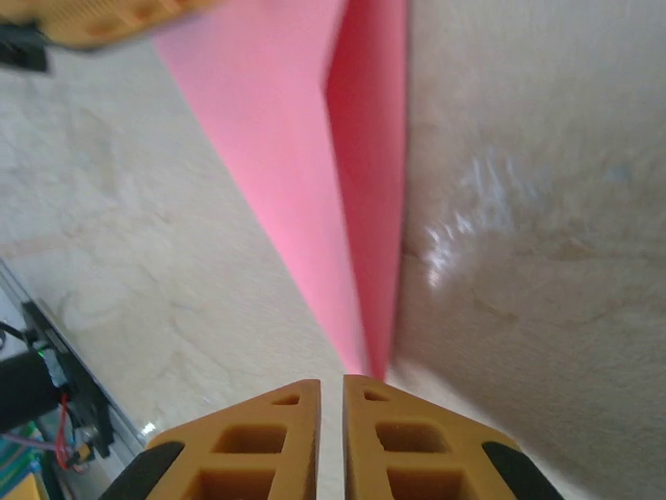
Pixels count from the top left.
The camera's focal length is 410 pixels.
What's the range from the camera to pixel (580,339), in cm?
7.4
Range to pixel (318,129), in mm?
101
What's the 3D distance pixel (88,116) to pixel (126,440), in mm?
256
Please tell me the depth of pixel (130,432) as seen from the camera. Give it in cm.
31.3
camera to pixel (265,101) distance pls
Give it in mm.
112
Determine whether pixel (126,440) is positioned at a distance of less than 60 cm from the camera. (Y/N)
Y
